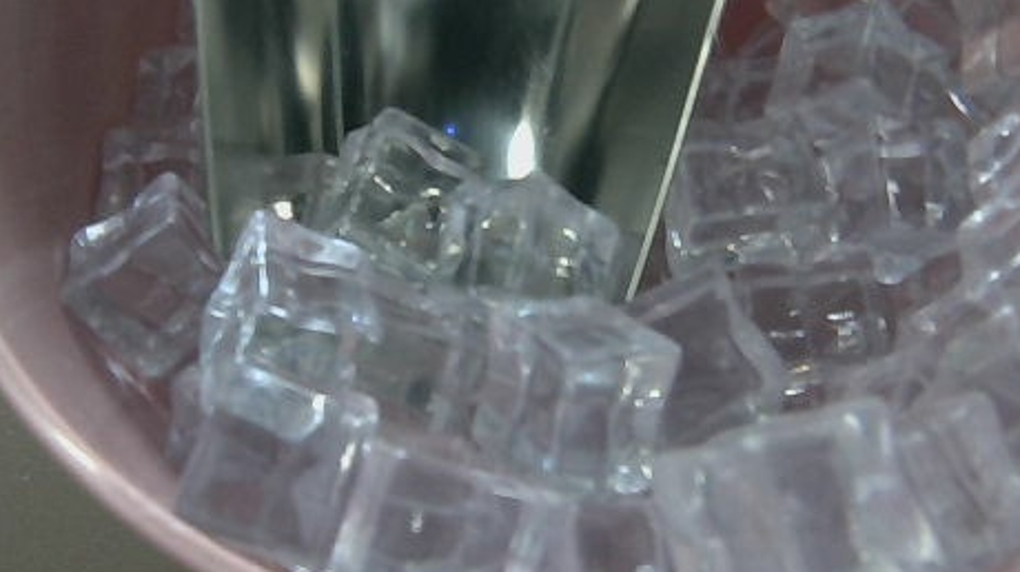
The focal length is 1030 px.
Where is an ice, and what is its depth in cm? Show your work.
Location: (145, 269)
Edges: (89, 329), (208, 240)
Apparent size = √((208 - 89)² + (329 - 240)²) = 149 px
True size ≈ 2.6 cm
Depth = focal length × true size / apparent size = 1030 × 2.6 / 149 = 18.0 cm
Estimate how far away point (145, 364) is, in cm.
17.7
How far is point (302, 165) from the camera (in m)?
0.20
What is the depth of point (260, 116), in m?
0.20
